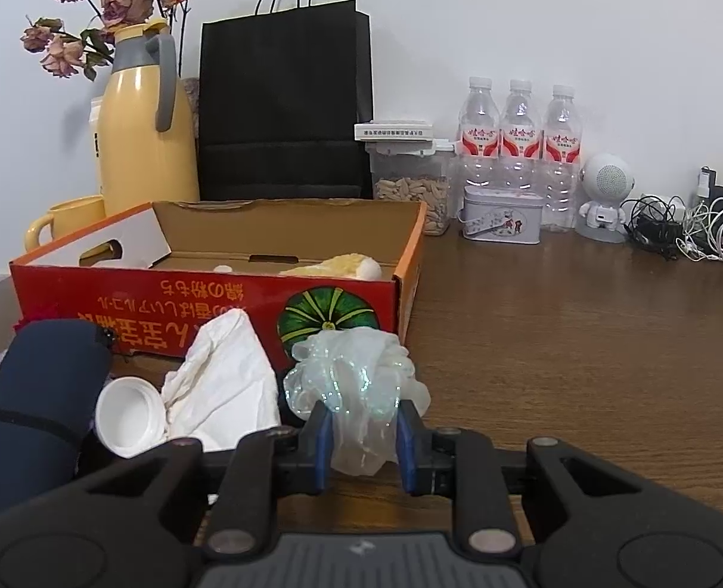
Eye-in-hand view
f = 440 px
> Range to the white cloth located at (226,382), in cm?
20.8 centimeters
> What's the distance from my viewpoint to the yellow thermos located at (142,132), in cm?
48.6 centimeters
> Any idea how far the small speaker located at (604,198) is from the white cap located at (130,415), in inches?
25.8 inches
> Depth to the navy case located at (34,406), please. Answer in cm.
16.0 centimeters
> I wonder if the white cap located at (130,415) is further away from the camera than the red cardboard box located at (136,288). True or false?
False
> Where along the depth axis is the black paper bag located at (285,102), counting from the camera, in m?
0.582 meters
